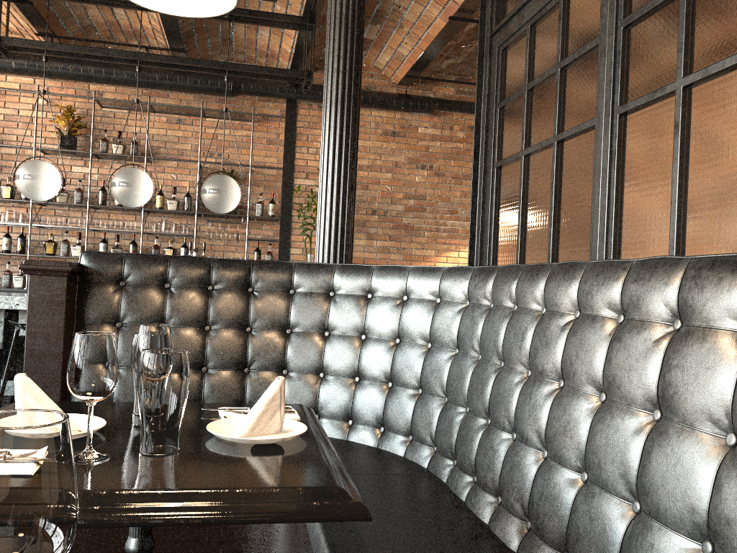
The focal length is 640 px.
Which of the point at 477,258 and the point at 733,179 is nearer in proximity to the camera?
the point at 733,179

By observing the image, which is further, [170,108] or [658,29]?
[170,108]

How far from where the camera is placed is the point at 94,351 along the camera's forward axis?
47.5 inches

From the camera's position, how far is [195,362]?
266 cm

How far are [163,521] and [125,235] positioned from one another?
22.2 feet

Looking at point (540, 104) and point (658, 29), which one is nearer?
point (658, 29)

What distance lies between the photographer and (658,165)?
200 cm

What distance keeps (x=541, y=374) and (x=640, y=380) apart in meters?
0.40

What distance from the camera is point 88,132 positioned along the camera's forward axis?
7.20 meters

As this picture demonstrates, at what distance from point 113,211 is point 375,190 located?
9.84 ft

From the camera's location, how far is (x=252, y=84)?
6.91m

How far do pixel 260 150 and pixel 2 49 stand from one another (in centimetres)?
293

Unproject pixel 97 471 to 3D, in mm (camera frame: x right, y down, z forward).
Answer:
(-494, 356, 1162)

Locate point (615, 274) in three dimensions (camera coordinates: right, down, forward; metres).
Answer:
(0.55, 0.00, 1.42)

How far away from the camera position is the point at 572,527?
1329mm

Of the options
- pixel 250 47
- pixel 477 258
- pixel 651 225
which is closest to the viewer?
pixel 651 225

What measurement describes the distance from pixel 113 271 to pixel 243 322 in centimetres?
58

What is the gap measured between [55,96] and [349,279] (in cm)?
595

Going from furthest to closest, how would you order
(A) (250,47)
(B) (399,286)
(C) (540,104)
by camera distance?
(A) (250,47) > (C) (540,104) > (B) (399,286)

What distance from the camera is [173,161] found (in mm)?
7402

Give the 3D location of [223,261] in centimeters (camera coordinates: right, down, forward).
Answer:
(-63, -6, 278)

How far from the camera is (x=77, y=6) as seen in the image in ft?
20.1

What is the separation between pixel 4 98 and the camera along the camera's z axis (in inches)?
277
